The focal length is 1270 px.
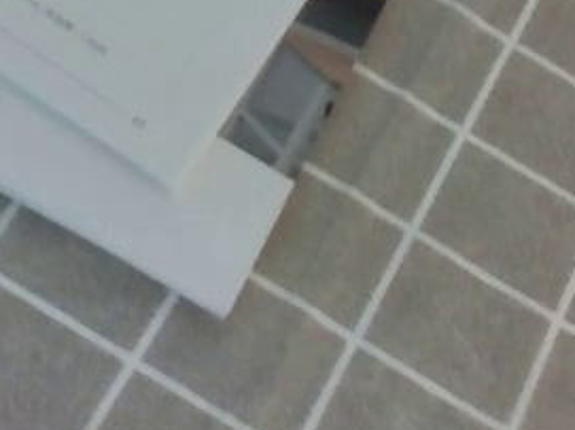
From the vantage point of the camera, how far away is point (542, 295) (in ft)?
1.240

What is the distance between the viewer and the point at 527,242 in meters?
0.384

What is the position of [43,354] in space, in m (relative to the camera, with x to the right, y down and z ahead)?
(-0.063, 0.036, 0.327)

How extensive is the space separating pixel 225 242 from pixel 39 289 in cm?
5.2

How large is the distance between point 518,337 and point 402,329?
3.5 centimetres

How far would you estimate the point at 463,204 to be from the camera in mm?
383

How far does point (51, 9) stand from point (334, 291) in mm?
112

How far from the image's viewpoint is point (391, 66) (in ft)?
1.301

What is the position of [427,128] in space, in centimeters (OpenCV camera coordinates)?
(4.3, -2.7, 39.1)

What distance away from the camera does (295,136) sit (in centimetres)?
36.7

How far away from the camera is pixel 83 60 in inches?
13.81

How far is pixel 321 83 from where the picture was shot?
377 mm

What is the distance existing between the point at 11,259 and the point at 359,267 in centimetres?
9.8

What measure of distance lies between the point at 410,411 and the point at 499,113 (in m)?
0.104

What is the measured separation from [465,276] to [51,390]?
0.411 feet

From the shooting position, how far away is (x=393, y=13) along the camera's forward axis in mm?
405

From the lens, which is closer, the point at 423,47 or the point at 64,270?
the point at 64,270

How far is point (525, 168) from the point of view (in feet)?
1.296

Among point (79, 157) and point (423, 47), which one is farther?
point (423, 47)

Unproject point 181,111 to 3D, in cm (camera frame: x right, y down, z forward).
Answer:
(-3.0, -2.9, 35.6)
